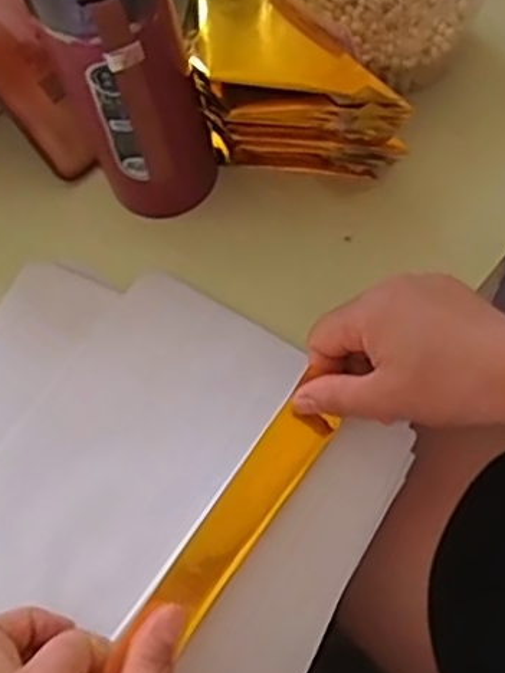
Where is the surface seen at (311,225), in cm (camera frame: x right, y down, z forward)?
(3.7, -6.9, 50.1)

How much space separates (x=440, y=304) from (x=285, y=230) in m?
0.145

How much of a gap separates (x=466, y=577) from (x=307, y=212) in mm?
251

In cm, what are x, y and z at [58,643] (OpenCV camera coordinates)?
(-8.2, 13.1, 38.0)

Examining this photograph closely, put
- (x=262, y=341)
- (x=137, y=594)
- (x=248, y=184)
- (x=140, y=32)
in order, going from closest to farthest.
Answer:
(x=140, y=32)
(x=137, y=594)
(x=262, y=341)
(x=248, y=184)

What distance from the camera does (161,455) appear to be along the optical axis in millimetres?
453

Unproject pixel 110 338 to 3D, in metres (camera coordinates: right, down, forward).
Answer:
(-0.081, 0.000, 0.486)

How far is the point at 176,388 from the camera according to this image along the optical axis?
1.532 ft

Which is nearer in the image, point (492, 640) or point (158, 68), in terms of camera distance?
point (158, 68)

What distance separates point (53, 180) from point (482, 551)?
14.11 inches

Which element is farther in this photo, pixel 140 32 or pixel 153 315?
pixel 153 315

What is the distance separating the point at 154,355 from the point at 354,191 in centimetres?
15.9

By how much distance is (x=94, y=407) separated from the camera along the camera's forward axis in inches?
18.56

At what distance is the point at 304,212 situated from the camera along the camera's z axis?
1.649ft

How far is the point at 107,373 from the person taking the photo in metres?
0.478

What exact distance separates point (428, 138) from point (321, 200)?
7.8cm

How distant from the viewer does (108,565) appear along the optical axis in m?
0.429

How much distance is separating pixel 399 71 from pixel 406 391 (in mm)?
221

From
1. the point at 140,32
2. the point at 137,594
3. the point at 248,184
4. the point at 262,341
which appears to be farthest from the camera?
the point at 248,184

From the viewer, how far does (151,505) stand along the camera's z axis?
0.442 metres

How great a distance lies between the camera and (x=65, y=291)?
1.628ft

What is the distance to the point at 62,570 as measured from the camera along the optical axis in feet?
1.416

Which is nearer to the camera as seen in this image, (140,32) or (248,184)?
(140,32)
